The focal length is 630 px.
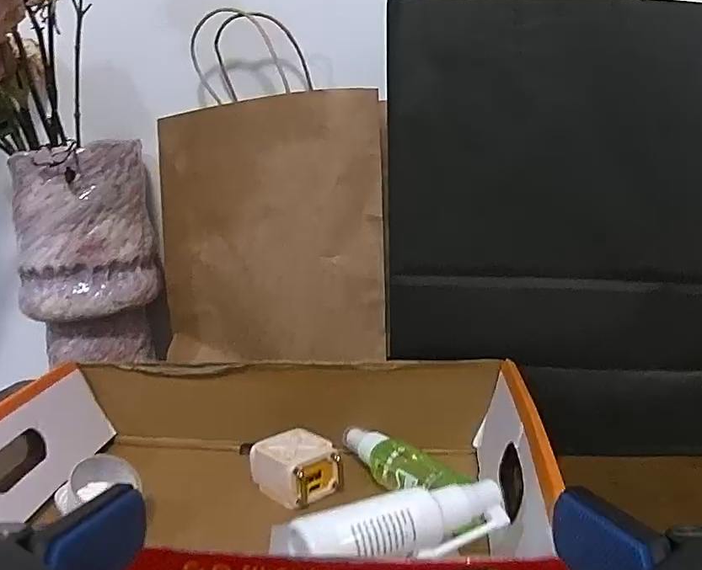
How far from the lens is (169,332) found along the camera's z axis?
58.9cm

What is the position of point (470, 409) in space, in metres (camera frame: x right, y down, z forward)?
(0.083, 0.086, 0.423)

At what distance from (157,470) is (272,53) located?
1.199 feet

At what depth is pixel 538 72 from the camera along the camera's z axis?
1.288 ft

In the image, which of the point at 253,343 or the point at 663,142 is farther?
the point at 253,343

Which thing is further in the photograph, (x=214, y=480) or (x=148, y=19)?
(x=148, y=19)

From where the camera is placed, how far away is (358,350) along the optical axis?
0.48 metres

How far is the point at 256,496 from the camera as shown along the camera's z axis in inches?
15.06

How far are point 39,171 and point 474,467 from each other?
0.41m

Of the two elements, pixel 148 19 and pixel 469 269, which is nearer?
pixel 469 269

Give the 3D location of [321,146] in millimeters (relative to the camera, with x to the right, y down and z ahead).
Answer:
(-23, -108, 480)

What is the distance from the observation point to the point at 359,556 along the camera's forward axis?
0.22 metres

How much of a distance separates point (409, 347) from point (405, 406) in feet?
0.14

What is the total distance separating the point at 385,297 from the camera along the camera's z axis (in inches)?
18.56

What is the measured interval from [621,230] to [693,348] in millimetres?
98

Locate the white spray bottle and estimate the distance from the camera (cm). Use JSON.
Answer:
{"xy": [399, 522], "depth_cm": 23.2}

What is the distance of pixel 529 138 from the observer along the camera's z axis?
40.1 cm

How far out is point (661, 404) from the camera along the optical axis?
1.311ft
